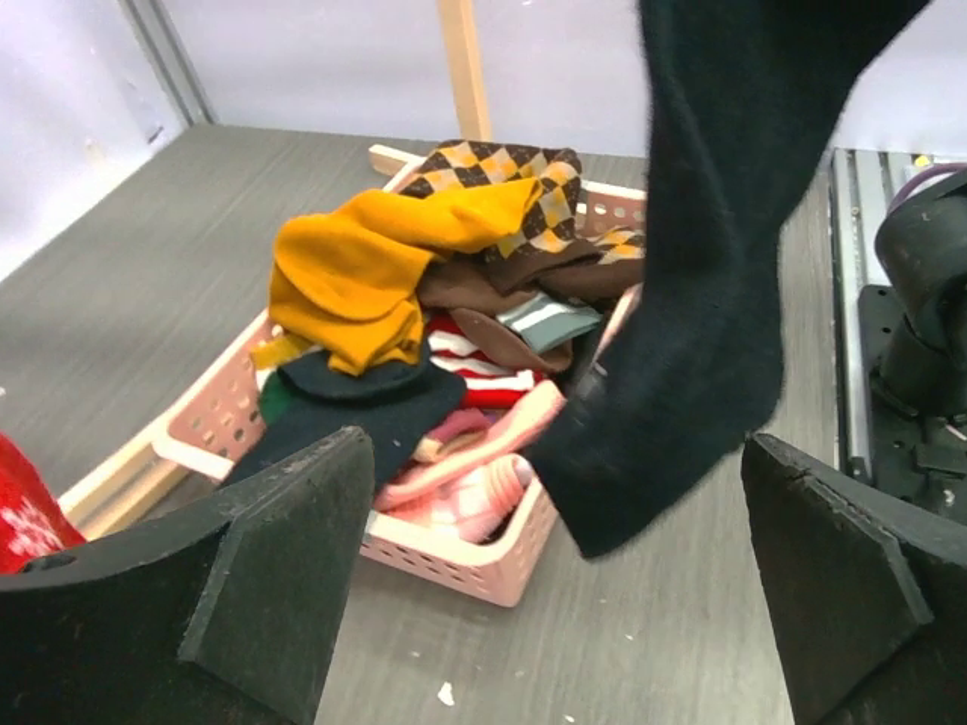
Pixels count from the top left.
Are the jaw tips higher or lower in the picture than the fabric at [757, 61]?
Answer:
In the picture, the jaw tips appear lower than the fabric at [757, 61].
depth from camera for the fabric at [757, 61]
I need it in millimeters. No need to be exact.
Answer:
I'd estimate 105 millimetres.
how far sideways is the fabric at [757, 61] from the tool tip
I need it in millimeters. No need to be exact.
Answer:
Close to 33 millimetres right.
